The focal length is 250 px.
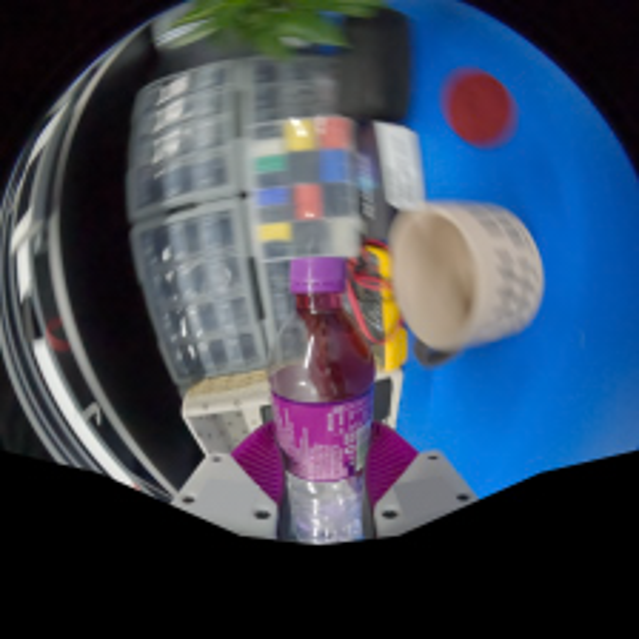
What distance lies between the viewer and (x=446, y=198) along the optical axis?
212 mm

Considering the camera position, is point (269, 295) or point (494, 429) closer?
point (494, 429)

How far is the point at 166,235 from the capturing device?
29.6 cm

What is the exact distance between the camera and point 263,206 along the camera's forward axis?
0.290m

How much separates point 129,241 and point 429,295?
1.730 ft

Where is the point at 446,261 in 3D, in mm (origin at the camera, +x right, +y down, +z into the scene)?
(109, -50, 192)

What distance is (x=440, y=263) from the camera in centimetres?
19.1

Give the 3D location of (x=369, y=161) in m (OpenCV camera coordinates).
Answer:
(0.058, -0.184, 0.246)

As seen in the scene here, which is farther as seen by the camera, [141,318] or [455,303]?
[141,318]

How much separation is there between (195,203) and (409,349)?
1.230ft

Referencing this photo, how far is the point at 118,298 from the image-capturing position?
31.8 cm

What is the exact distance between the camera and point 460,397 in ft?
0.816

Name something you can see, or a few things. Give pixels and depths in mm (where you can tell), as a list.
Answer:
- beige paper cup (466, 275): 195 mm
- clear plastic bottle (320, 386)
- colour checker card (309, 178): 276 mm
- grey gridded board (215, 201): 301 mm

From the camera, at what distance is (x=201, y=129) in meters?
0.251

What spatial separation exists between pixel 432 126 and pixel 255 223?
24.9 cm

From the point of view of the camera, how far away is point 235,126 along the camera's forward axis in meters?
0.266

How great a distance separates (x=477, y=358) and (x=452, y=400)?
0.077m

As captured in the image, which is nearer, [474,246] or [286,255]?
[474,246]
